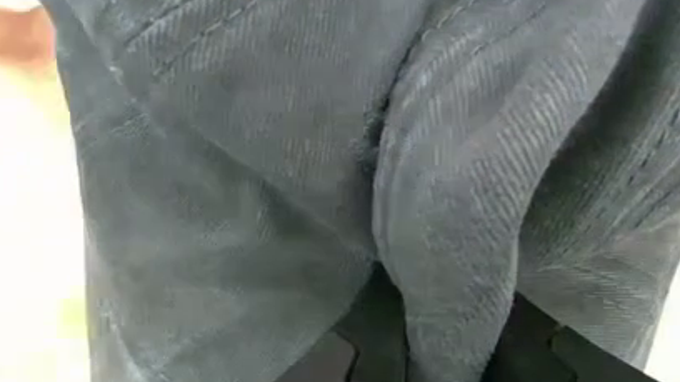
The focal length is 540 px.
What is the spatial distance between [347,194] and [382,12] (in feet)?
0.103

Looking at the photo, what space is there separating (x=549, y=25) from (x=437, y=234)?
0.121 feet

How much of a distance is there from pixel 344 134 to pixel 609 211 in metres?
0.048

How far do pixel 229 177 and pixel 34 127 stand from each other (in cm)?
12.0

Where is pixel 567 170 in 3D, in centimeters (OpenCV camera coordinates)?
(3.9, -0.3, 9.0)

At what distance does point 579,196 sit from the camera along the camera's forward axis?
89 millimetres

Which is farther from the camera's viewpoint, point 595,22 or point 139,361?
point 139,361

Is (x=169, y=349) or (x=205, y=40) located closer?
(x=205, y=40)

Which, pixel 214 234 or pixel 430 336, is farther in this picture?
pixel 214 234

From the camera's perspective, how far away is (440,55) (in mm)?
87

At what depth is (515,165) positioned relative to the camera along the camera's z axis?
0.244 ft

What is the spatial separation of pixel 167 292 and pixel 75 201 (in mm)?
87

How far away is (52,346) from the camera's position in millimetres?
204

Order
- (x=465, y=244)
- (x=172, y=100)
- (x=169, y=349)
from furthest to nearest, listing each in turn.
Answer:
1. (x=169, y=349)
2. (x=172, y=100)
3. (x=465, y=244)

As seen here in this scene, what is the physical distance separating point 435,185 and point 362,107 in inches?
0.92

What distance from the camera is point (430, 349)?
0.076 m

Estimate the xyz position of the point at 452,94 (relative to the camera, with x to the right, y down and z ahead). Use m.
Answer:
(0.017, -0.015, 0.082)

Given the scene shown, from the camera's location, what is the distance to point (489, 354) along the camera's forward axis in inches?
2.93

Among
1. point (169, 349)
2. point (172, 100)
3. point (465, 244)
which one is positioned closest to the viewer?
point (465, 244)

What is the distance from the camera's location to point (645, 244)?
0.105m

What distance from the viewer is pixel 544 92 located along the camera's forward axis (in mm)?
76

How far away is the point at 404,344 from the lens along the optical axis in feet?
0.235

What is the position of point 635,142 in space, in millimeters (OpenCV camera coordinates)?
(49, -8, 86)
